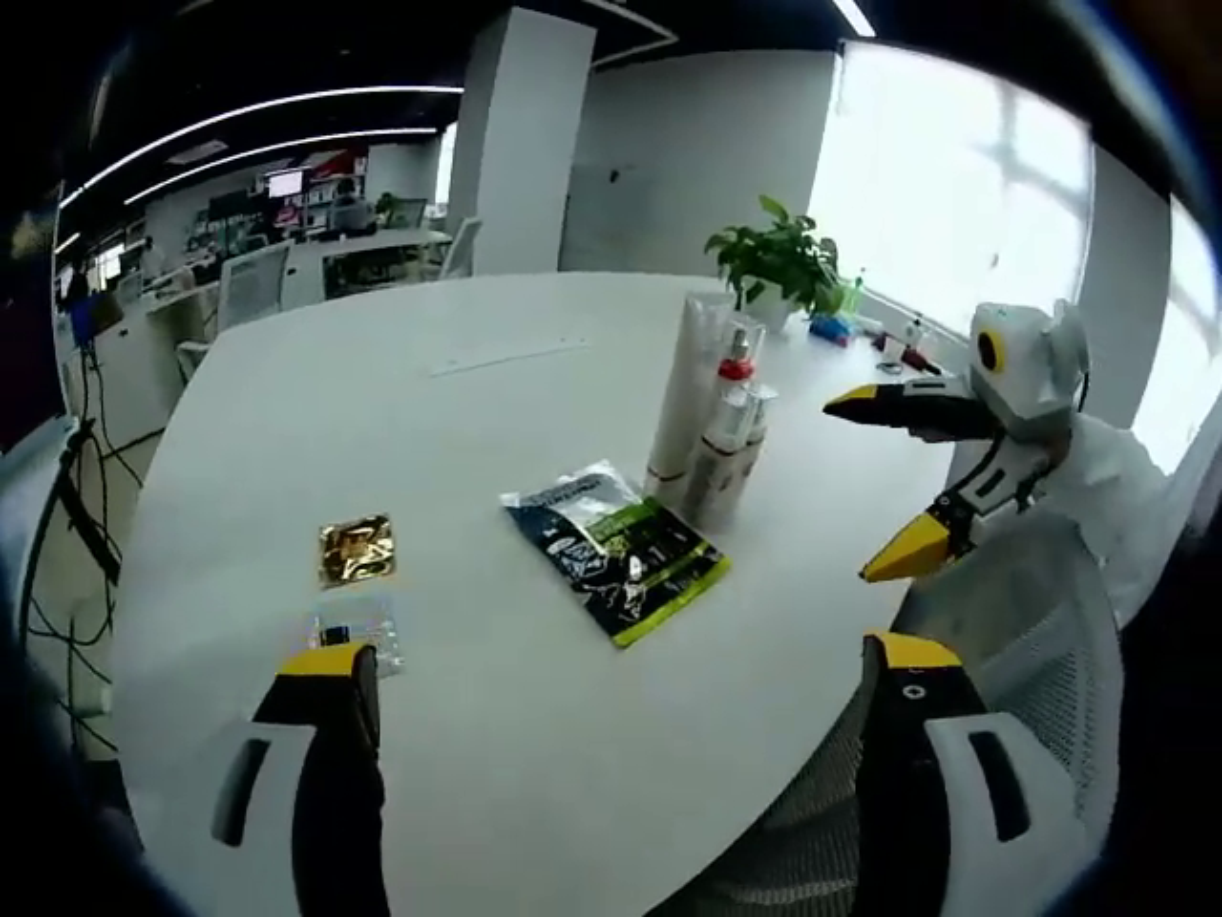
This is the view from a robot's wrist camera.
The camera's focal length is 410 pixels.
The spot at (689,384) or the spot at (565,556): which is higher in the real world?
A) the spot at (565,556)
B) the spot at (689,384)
B
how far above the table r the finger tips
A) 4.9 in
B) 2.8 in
A
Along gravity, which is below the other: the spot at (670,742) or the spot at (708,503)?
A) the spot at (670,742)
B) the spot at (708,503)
A
